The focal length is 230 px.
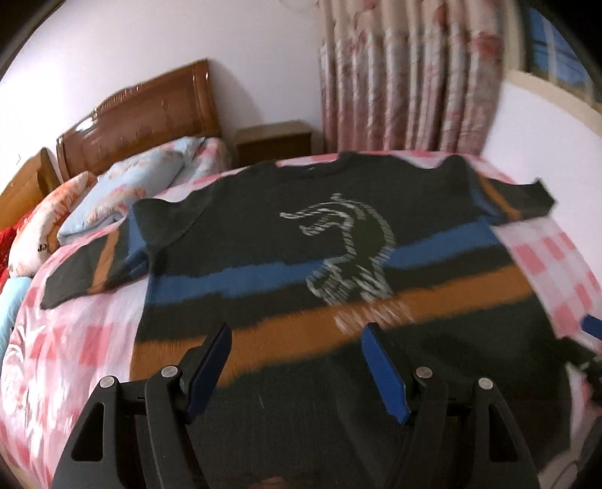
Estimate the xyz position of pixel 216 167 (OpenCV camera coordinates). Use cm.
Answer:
(-41.6, -49.1, 107.8)

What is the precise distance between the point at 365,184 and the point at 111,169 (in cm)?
130.9

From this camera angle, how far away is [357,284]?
0.643 feet

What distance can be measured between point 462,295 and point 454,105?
0.500m

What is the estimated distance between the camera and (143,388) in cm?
6.3

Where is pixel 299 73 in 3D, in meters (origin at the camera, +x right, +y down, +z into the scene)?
(0.020, -1.304, 1.209)

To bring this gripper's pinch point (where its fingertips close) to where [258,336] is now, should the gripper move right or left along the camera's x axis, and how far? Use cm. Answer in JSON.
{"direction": "left", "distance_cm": 2.9}

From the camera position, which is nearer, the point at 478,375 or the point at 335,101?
the point at 478,375

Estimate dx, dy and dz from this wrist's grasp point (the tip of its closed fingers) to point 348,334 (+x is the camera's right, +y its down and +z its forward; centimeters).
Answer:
(3.9, 2.0, 3.5)

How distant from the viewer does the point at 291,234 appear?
246mm

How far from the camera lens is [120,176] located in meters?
0.758

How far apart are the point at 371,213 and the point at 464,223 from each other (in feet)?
0.415

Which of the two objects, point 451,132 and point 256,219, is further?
point 451,132

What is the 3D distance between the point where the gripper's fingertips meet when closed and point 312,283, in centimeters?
7.4

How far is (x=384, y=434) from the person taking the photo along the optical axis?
0.112 m

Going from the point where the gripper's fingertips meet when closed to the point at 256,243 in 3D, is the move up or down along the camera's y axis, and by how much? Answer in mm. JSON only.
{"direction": "up", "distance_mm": 55}

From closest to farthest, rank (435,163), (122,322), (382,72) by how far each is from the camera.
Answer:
(122,322), (435,163), (382,72)

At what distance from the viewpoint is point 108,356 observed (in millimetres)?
161

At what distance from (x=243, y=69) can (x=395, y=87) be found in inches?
44.94

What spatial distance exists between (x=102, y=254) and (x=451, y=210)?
50.5 centimetres

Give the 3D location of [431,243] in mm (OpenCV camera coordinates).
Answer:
(147, -20, 220)

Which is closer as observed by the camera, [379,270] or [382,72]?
[379,270]

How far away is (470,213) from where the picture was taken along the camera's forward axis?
9.63 inches

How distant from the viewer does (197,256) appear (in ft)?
0.769

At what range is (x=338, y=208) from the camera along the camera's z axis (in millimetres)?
271

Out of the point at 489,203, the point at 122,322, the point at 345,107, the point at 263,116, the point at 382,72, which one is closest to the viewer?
the point at 122,322

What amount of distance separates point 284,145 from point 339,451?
1445 millimetres
